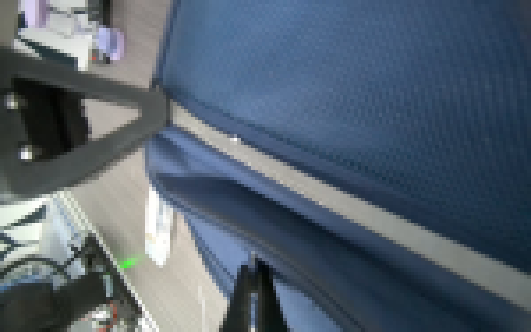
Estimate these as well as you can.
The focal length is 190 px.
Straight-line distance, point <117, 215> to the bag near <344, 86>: 42 centimetres.
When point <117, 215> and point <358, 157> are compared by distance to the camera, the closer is point <358, 157>.
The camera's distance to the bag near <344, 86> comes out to 6 centimetres.
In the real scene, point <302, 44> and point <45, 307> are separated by 46 centimetres, point to point.
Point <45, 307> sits 28 centimetres from the camera.
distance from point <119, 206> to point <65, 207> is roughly 23 centimetres
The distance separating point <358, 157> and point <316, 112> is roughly 2 centimetres.
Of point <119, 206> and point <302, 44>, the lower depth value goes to point <302, 44>.
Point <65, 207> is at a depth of 44 centimetres.
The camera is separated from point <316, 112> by 6 centimetres.
